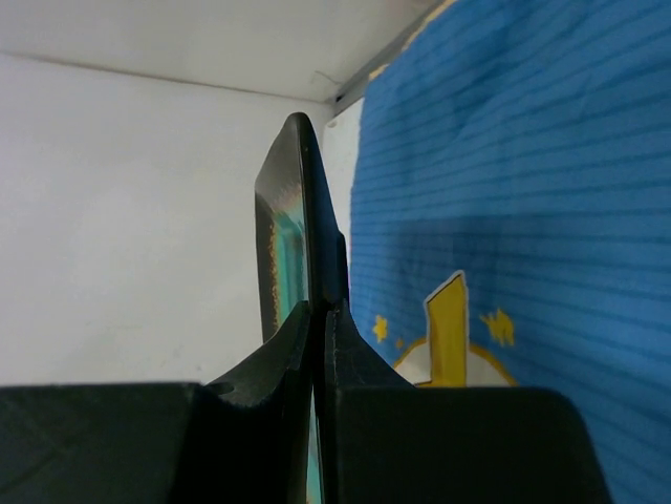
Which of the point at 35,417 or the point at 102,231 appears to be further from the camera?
the point at 102,231

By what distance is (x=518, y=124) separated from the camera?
0.753ft

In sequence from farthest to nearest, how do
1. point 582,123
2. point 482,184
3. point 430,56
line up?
point 430,56 > point 482,184 > point 582,123

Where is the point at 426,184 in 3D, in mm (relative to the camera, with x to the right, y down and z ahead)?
(71, -57, 334)

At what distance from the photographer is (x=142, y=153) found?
639mm

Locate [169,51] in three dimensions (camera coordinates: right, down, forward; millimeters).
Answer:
(-217, -262, 530)

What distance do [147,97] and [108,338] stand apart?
1.261 ft

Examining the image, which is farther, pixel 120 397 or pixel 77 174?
pixel 77 174

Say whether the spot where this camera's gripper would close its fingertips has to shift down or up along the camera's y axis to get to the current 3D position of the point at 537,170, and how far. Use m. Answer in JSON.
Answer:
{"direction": "up", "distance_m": 0.064}

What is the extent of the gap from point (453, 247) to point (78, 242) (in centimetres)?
58.7

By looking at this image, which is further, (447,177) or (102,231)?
(102,231)

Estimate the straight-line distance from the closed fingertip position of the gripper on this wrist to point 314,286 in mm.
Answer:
21

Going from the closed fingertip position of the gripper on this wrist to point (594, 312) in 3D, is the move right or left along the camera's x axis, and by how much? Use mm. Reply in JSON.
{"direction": "right", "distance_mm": 119}

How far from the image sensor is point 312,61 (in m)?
0.525

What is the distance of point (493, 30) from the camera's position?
23.9cm

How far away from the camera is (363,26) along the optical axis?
0.418 meters

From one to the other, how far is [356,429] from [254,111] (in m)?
0.703

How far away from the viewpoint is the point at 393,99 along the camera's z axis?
365 mm

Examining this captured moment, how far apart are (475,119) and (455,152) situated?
0.031 metres

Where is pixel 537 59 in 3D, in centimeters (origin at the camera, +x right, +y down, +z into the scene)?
(10.3, -10.1, 21.2)

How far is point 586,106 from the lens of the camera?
18.7cm

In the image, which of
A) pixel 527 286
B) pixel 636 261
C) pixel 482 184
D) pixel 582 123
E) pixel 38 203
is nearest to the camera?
pixel 636 261

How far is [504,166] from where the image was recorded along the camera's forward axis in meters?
0.243

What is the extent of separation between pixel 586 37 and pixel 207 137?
22.93 inches

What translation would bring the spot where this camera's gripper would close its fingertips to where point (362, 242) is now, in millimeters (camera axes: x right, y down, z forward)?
(32, -34, 307)

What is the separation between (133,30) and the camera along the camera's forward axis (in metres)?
0.475

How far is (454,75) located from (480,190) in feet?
0.272
